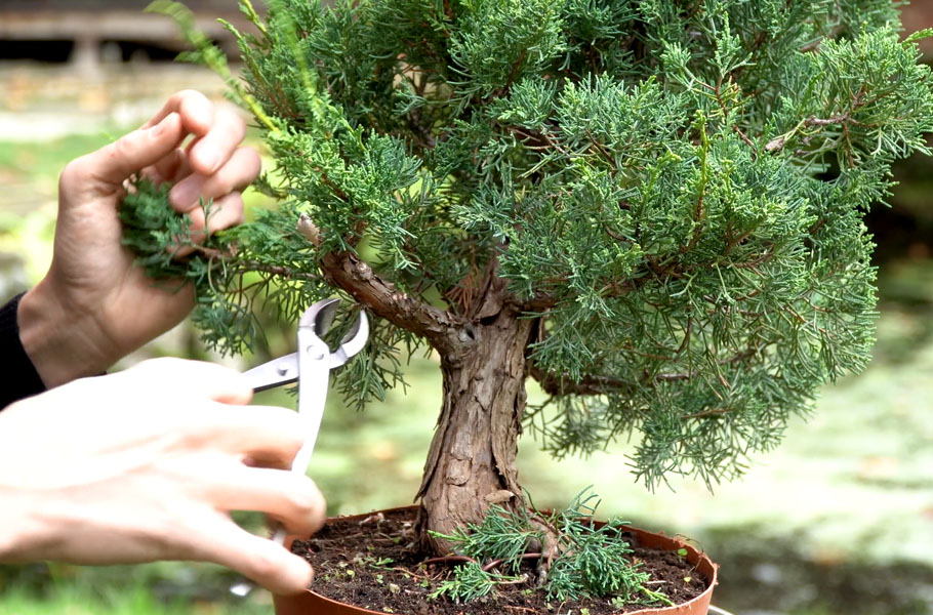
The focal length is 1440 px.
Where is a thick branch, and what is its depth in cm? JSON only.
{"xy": [384, 295], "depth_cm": 76.2}
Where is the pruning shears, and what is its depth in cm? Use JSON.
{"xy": [311, 373], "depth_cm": 76.8}
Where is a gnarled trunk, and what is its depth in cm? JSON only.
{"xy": [478, 427], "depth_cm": 82.3}
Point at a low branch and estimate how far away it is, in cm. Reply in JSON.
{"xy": [616, 383], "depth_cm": 87.4}
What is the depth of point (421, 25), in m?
0.766
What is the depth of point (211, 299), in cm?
85.5
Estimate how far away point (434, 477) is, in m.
0.826
